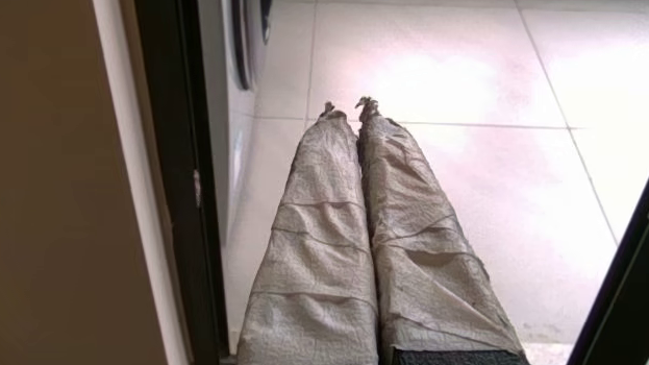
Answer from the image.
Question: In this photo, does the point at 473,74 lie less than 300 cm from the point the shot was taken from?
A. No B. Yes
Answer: B

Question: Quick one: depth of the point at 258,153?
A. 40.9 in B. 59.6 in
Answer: B

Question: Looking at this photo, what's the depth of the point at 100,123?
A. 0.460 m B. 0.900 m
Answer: A

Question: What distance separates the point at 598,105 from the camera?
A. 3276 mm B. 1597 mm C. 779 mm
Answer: B

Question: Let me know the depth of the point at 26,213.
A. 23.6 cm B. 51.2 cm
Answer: B

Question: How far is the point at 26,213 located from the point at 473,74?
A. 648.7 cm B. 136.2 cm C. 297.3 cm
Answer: B

